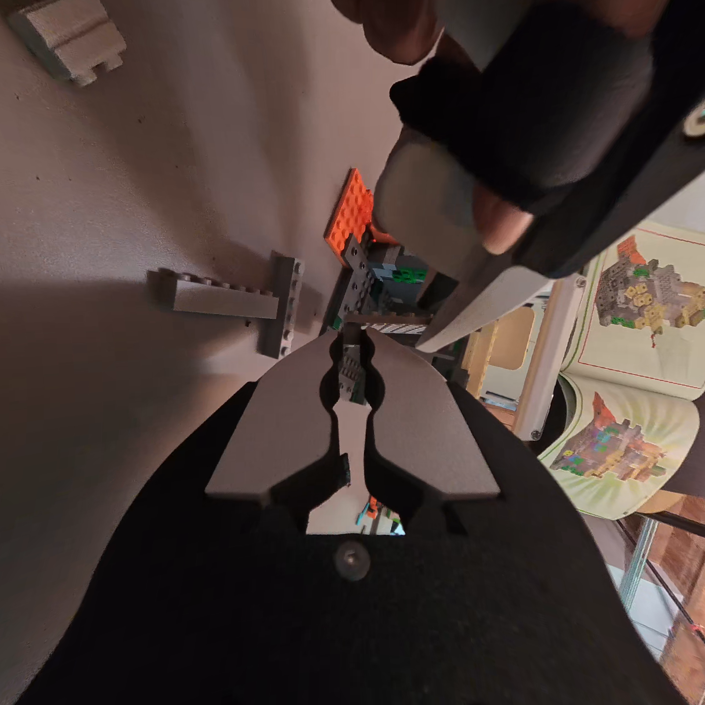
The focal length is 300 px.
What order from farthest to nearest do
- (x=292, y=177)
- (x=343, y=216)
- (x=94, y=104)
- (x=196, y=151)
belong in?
1. (x=343, y=216)
2. (x=292, y=177)
3. (x=196, y=151)
4. (x=94, y=104)

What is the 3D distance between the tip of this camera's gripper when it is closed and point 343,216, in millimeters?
75

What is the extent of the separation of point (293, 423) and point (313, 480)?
0.056 feet

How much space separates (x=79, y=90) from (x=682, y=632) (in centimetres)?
551.6

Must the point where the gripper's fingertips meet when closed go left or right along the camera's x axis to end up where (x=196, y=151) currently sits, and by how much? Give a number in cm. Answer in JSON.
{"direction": "left", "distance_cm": 5.0}

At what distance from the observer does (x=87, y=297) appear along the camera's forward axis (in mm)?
79

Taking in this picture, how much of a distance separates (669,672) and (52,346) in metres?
5.686

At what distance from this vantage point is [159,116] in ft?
0.274

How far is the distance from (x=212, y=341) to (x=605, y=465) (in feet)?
1.471

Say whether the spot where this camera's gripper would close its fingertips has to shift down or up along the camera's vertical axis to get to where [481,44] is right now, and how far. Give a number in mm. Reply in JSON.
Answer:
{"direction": "up", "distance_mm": 55}

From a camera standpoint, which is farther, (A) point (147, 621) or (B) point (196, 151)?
(B) point (196, 151)

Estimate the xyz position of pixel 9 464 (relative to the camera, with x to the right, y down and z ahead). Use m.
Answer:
(-0.084, 0.028, 0.073)

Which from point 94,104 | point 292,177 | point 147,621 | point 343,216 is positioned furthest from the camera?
point 343,216

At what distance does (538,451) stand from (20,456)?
448 mm

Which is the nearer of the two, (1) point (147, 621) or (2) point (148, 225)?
(1) point (147, 621)

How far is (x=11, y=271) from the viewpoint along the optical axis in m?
0.065

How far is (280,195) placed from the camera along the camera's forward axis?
0.427 feet

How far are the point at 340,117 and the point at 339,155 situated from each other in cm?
1.7

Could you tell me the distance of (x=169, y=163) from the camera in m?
0.088

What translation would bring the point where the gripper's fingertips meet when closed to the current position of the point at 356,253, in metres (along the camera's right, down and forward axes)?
(0.003, -0.054, 0.044)

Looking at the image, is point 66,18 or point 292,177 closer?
point 66,18

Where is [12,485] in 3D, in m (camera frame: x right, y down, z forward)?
(-0.085, 0.033, 0.074)

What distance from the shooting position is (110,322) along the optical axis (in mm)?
84

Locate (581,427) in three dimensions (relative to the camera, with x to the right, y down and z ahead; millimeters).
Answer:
(253, 82, 326)

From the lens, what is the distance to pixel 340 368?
0.686 ft

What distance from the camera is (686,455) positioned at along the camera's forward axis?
35.8cm

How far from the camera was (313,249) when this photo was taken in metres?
0.160
